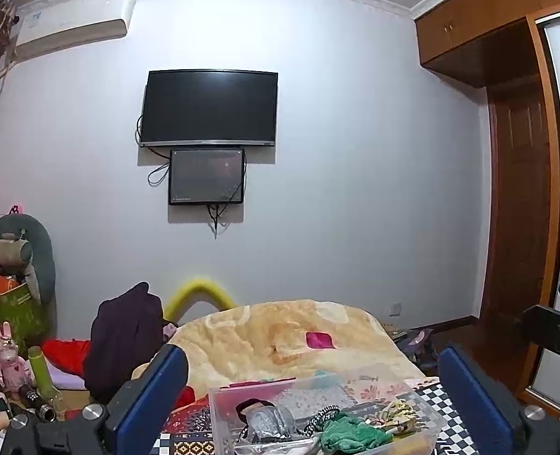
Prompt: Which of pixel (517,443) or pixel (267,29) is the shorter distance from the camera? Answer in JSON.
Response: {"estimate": "pixel (517,443)"}

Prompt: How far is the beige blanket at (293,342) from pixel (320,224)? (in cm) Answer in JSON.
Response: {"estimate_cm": 101.5}

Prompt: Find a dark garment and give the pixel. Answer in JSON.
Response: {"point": [124, 338]}

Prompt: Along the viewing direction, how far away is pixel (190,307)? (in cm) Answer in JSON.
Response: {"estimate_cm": 161.7}

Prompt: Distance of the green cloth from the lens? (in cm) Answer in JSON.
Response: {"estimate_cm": 26.1}

